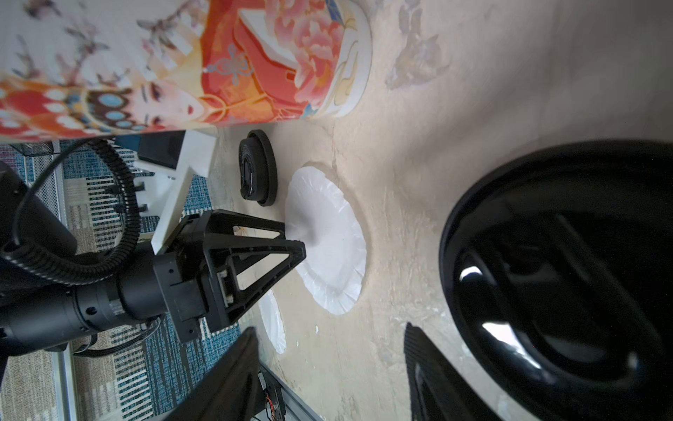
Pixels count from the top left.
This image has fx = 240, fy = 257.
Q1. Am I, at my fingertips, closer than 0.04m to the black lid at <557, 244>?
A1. No.

